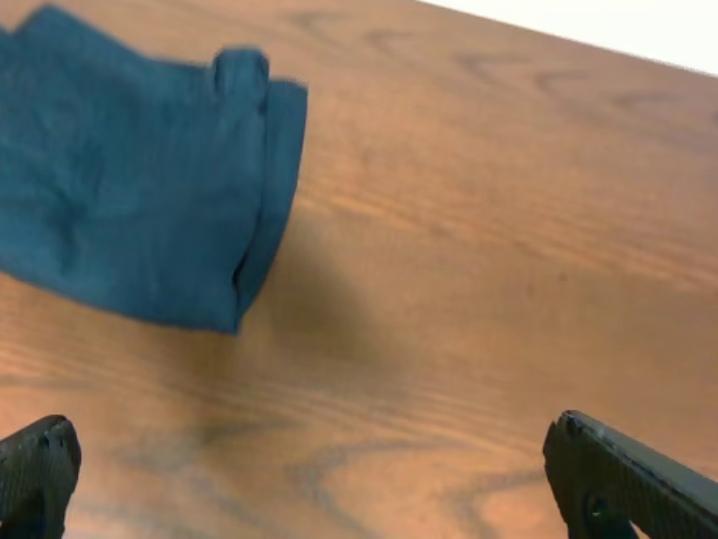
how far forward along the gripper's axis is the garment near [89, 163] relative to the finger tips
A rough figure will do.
The garment near [89, 163] is 31 cm ahead.

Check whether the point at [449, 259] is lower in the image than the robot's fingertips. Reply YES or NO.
NO.

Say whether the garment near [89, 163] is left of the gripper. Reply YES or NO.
YES

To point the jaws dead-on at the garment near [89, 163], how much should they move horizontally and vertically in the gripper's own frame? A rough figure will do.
Move 17 cm to the left and 3 cm down.

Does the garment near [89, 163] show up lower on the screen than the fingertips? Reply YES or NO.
NO.

